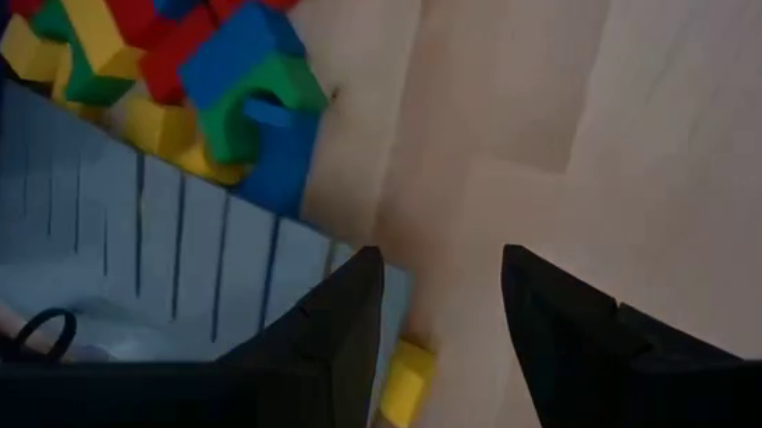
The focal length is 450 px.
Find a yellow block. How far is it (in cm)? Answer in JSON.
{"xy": [112, 56], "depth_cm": 25.6}
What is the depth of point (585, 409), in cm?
6.9
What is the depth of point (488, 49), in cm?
21.2
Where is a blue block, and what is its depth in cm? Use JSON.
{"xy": [257, 34], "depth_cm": 22.4}
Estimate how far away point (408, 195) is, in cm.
23.0
